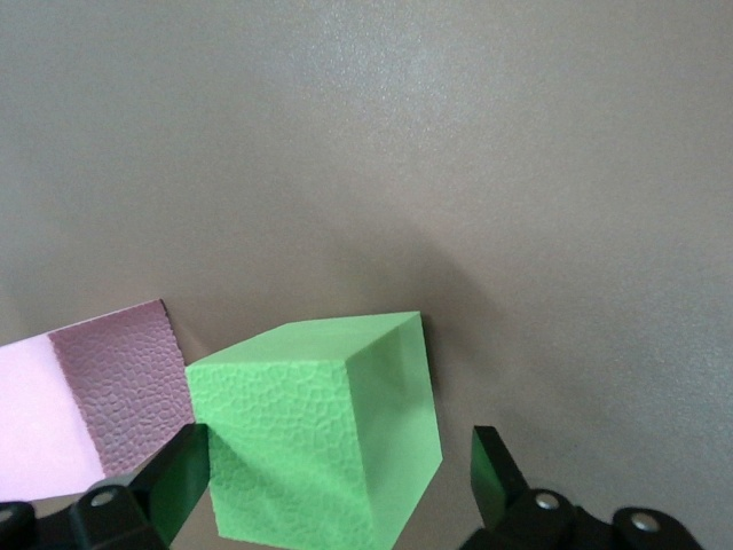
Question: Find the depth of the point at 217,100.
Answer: 18.1 centimetres

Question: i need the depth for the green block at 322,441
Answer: 12.7 centimetres

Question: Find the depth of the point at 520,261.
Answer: 16.4 centimetres

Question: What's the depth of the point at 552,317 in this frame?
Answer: 16.5 centimetres

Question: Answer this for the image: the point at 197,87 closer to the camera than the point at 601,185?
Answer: no

